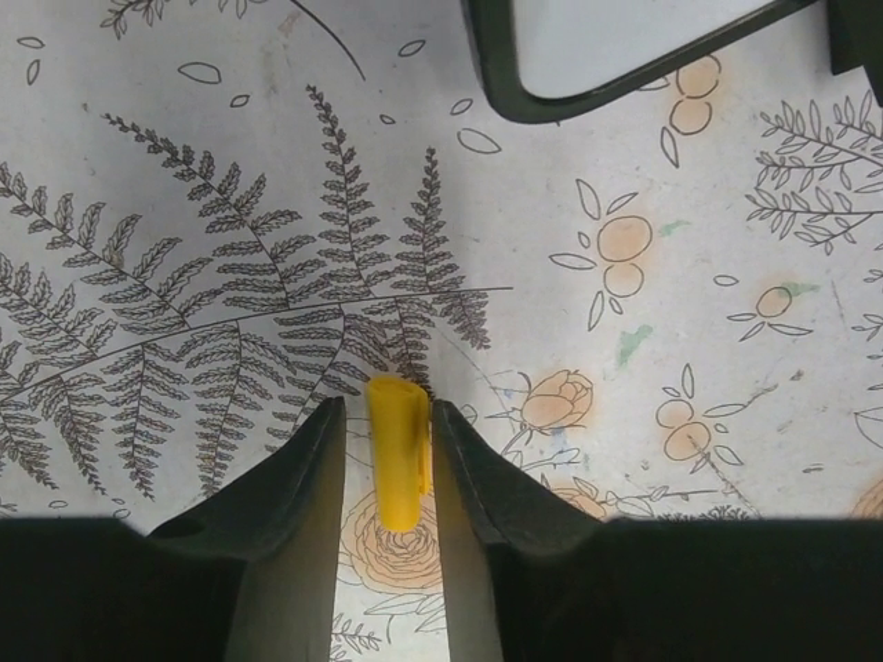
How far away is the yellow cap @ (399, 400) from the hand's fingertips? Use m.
About 0.008 m.
